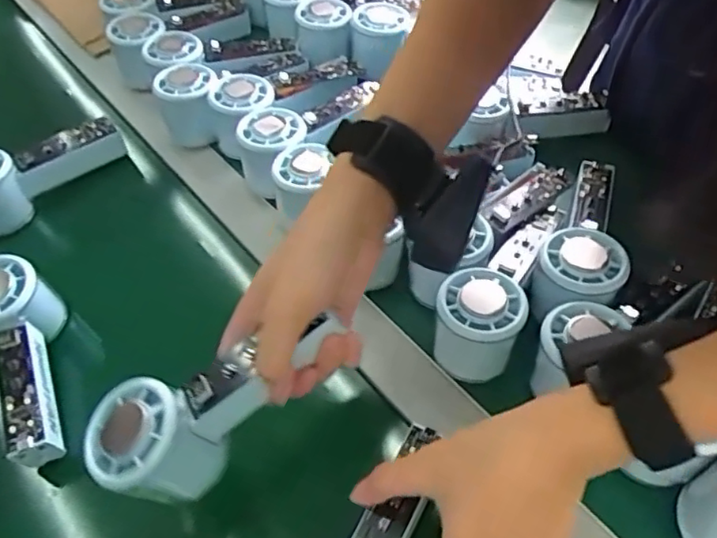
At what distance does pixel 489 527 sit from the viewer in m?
0.298

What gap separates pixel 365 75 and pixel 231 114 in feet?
0.450

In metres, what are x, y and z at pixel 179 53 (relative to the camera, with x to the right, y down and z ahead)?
(-0.175, -0.211, 0.595)

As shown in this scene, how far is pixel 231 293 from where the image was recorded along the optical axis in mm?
1076

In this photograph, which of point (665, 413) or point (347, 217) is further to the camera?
point (347, 217)

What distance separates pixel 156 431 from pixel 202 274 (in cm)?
70.2

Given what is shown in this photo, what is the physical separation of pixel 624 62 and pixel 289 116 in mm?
271

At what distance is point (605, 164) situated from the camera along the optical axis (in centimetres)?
48.5

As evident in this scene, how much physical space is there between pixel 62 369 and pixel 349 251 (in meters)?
0.280

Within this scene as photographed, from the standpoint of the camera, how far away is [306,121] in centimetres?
52.5

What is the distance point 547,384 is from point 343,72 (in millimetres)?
356

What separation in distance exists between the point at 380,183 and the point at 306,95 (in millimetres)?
273

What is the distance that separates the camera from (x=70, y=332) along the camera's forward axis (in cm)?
48.5

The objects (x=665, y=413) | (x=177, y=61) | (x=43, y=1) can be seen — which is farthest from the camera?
(x=43, y=1)

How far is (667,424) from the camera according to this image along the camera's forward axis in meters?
0.253

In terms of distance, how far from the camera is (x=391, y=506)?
33.7 centimetres

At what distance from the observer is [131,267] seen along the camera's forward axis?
80.7 cm

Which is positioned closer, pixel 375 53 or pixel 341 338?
pixel 341 338

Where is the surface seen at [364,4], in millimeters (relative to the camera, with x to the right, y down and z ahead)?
(6, -266, 609)

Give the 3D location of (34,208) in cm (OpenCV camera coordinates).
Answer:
(-29.4, -5.5, 55.4)

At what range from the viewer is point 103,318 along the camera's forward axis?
0.781 metres

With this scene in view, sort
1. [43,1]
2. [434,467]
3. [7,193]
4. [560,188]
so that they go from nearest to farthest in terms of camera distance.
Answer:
[434,467] < [560,188] < [7,193] < [43,1]
